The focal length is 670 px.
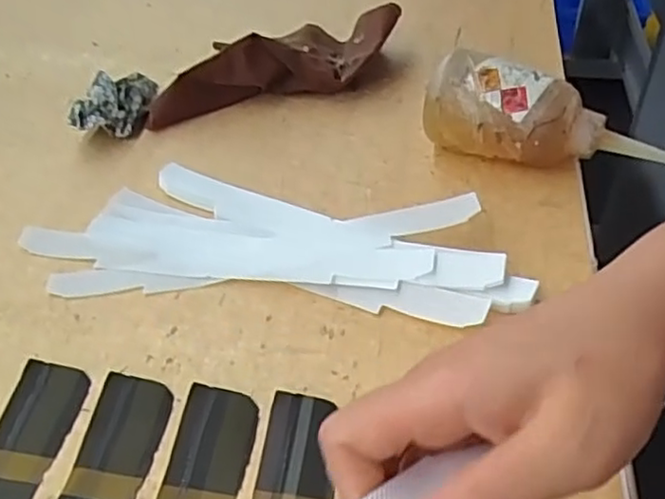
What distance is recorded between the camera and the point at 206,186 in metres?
0.453

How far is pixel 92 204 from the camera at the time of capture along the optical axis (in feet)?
1.517

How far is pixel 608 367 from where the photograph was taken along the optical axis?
18.9cm

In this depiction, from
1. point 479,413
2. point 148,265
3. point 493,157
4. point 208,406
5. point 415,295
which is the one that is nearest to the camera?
point 479,413

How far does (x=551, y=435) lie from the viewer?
18.2 centimetres

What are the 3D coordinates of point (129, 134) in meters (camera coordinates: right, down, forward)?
(-0.155, -0.088, 0.515)

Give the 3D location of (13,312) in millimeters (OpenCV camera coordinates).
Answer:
(-184, 36, 389)

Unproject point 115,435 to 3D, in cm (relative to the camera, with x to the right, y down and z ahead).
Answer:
(-10.6, 9.1, 32.8)

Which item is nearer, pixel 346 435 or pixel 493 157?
pixel 346 435

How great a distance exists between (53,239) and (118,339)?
98 millimetres

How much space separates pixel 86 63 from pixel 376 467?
522 mm

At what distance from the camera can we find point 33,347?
0.370 metres

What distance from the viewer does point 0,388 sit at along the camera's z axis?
352 millimetres

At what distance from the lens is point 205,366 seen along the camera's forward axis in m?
0.358

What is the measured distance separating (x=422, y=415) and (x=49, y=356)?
247 mm

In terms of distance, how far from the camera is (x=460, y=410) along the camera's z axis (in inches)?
7.68

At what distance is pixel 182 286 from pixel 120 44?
0.336 metres

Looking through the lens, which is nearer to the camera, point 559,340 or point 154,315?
point 559,340

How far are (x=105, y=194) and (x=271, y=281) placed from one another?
154 millimetres

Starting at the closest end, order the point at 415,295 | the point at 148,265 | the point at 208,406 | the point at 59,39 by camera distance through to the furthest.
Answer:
the point at 208,406, the point at 415,295, the point at 148,265, the point at 59,39

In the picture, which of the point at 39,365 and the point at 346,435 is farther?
the point at 39,365

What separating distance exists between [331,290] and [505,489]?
216 mm

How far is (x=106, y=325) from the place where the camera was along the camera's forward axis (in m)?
0.380
